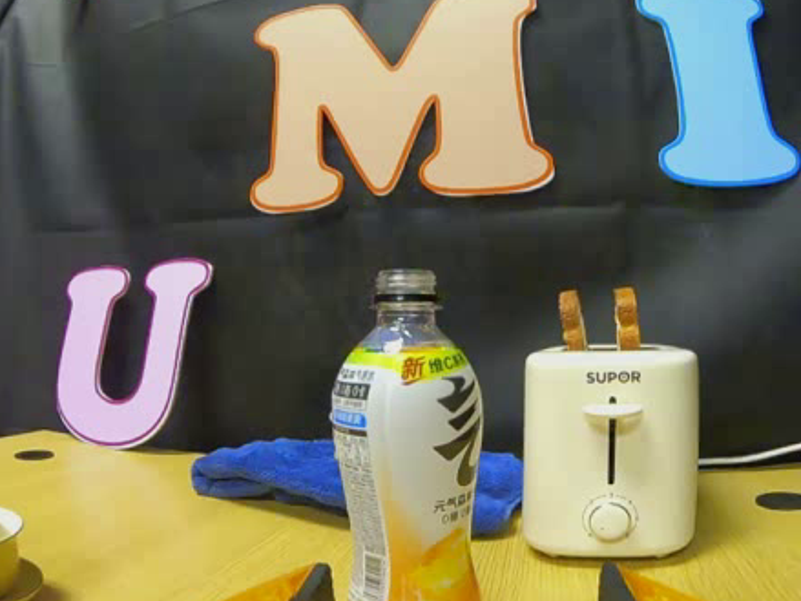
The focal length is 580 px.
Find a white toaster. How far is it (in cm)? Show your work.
Position in the image: (604, 399)
Edge pixels: (524, 451), (696, 451)
Size in pixels = 696 − 524 = 172 px
True size ≈ 11.6 cm
Depth = focal length × true size / size in pixels = 580 × 11.6 / 172 = 39.1 cm
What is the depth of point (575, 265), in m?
0.610
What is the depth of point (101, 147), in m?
0.742
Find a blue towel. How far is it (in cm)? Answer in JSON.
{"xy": [281, 468], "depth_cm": 47.9}
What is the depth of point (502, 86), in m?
0.615
